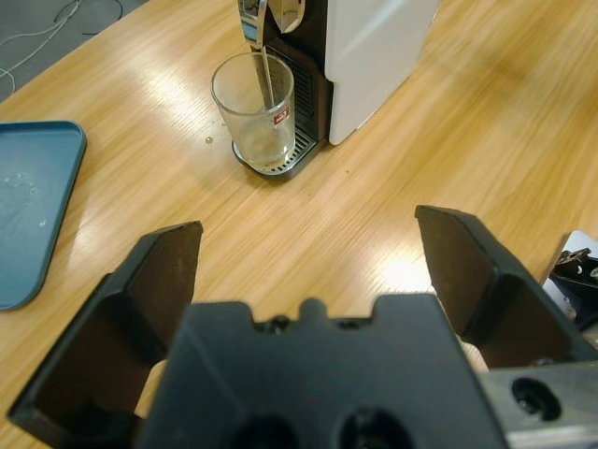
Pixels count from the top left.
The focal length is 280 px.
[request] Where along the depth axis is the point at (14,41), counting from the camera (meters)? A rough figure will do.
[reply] 1.51 m from the camera.
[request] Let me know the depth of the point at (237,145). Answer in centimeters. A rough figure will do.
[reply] Approximately 29 cm.
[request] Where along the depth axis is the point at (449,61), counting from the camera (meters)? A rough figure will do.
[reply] I'd say 0.40 m.
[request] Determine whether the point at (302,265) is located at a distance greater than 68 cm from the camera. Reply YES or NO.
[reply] NO
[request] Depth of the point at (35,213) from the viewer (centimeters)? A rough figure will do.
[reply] 32 cm or so.
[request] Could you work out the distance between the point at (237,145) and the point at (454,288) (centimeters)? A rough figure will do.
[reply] 26 cm or so.
